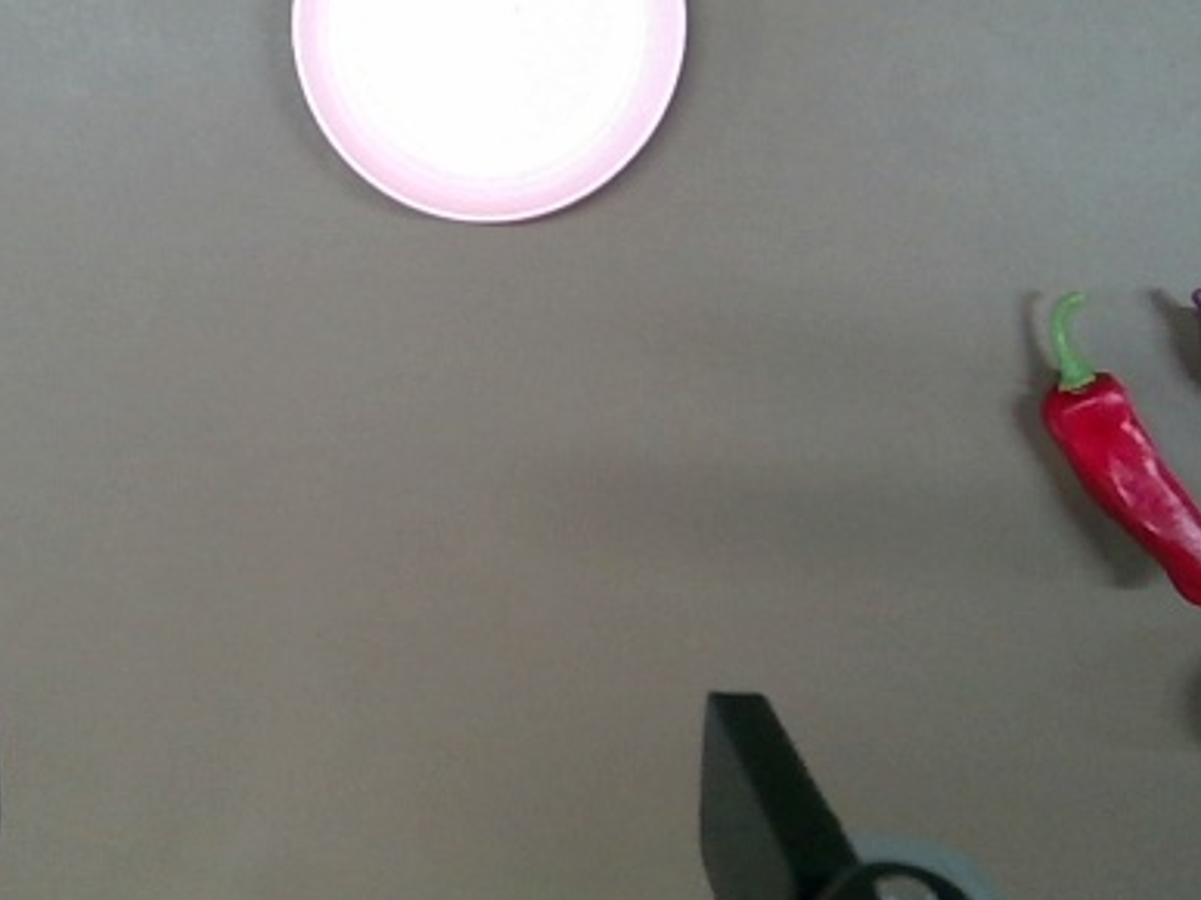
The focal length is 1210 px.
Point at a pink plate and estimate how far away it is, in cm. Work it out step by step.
Position in the image: (488, 7)
Opposite edges: (293, 23), (684, 23)
Size in pixels = 684 - 293 = 391 px
Real size: about 20.0 cm
Distance from the camera = focal length * real size / size in pixels = 1210 * 20.0 / 391 = 61.9 cm
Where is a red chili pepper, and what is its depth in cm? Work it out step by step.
Position in the image: (1093, 426)
Opposite edges: (1084, 486), (1154, 447)
Size in pixels = sqrt((1154 - 1084)^2 + (486 - 447)^2) = 80 px
Real size: about 3.9 cm
Distance from the camera = focal length * real size / size in pixels = 1210 * 3.9 / 80 = 59.0 cm
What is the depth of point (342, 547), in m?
0.671
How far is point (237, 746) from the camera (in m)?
0.688
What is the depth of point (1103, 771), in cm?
67.0
